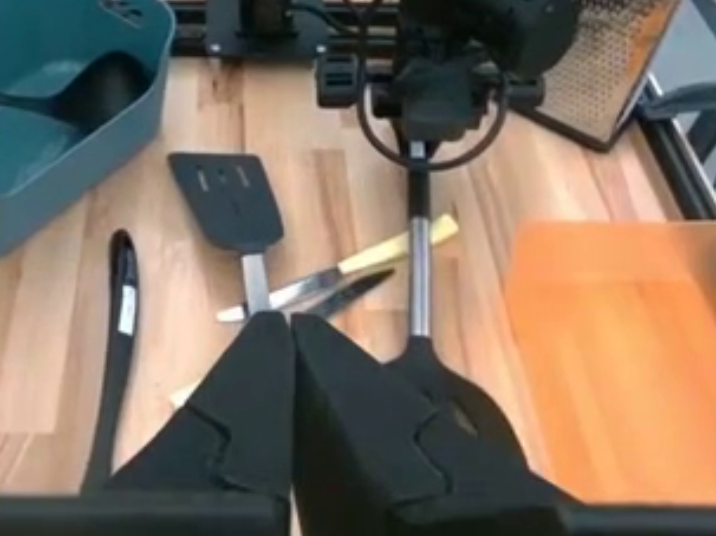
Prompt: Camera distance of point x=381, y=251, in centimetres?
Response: 65 cm

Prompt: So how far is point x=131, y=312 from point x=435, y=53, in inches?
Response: 12 in

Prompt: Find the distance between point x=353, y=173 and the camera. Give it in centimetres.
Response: 71 cm

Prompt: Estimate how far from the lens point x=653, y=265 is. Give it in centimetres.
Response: 67 cm

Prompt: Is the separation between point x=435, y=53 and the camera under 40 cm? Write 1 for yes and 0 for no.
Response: 0

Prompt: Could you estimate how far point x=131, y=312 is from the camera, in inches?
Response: 22 in

